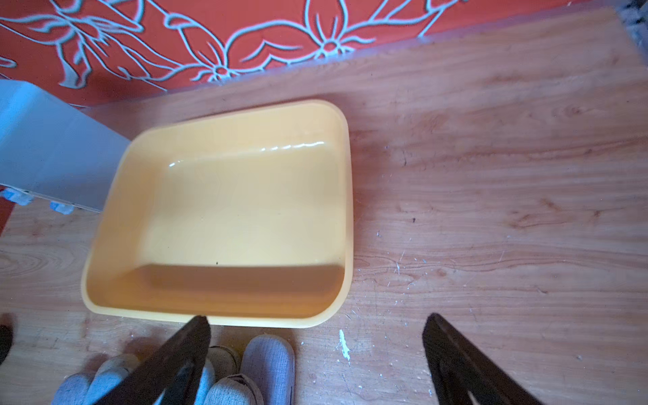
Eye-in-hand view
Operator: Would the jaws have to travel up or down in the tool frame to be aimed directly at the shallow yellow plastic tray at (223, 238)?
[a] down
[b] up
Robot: a
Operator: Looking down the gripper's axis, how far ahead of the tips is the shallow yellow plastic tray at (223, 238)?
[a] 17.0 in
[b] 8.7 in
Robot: b
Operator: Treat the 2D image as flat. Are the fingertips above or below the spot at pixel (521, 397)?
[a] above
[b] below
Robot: a
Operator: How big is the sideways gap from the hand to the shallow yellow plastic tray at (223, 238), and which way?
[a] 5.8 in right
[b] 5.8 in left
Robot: b
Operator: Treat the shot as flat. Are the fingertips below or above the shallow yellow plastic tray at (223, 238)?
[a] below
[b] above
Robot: a
